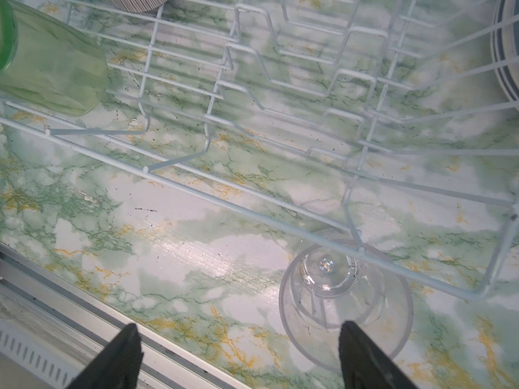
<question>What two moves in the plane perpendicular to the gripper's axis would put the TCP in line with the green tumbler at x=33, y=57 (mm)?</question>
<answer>Go 163 millimetres to the left and 82 millimetres up.</answer>
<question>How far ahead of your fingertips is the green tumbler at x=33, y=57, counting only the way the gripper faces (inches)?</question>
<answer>About 6.7 inches, forward only.</answer>
